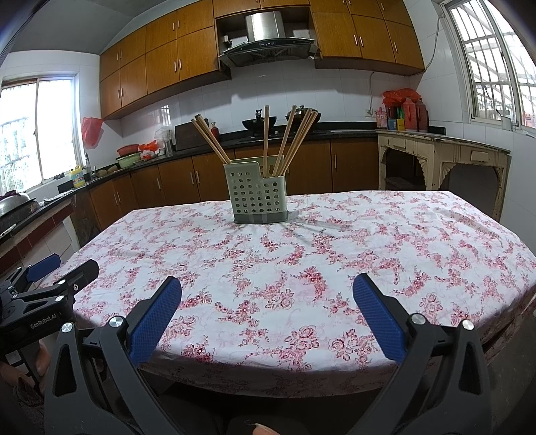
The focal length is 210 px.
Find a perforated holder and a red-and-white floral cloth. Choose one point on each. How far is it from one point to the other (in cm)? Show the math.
Perforated holder: at (257, 198), depth ≈ 45.6 cm
Red-and-white floral cloth: at (268, 319), depth ≈ 22.9 cm
Gap in the image plane ≈ 16.7 cm
Depth gap = 45.6 - 22.9 = 22.7 cm
Straight-line distance = sqrt(gap in the image plane^2 + depth gap^2) = sqrt(16.7^2 + 22.7^2) = 28.2 cm
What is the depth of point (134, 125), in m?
2.10
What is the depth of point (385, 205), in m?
0.49
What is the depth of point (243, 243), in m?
0.40
